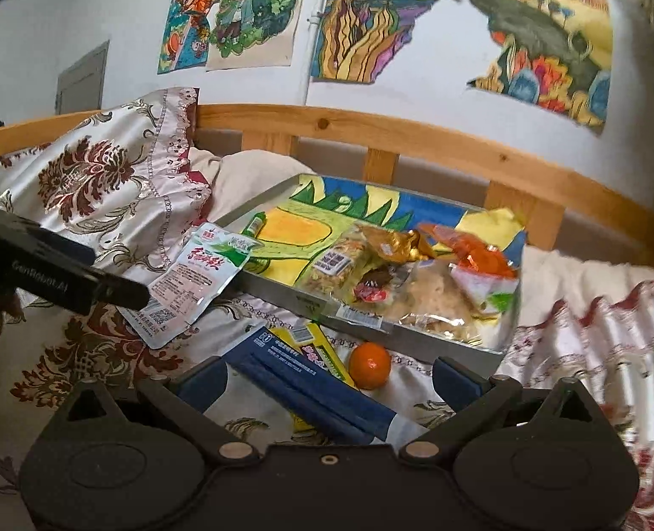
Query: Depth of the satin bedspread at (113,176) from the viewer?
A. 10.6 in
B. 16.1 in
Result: B
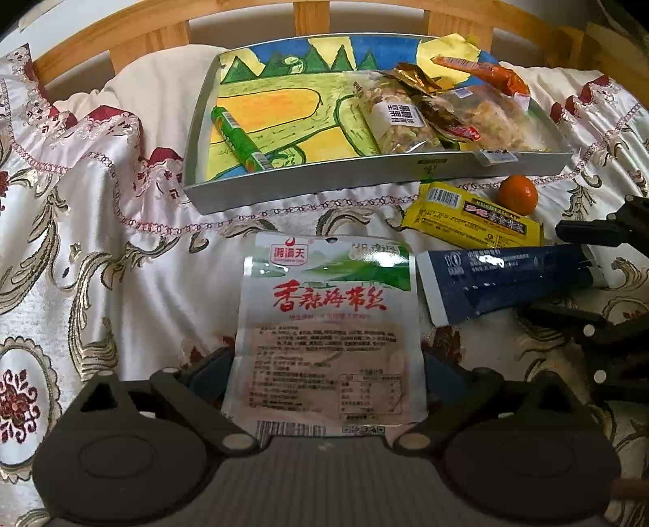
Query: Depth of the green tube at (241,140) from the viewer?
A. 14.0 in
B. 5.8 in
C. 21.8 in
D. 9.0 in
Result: D
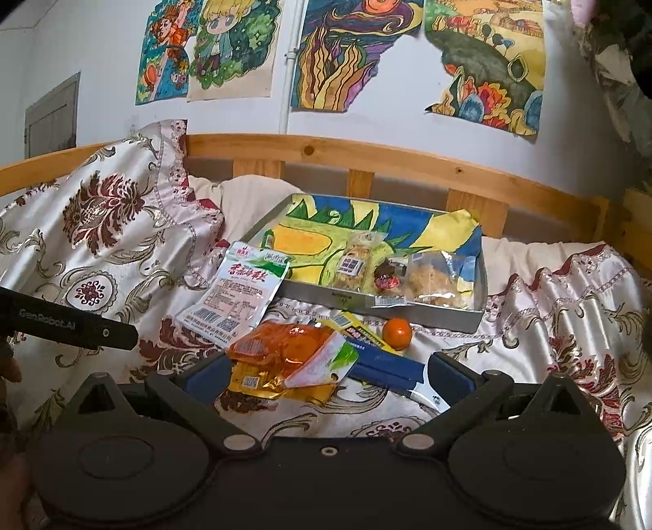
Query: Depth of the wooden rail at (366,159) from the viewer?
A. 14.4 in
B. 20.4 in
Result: B
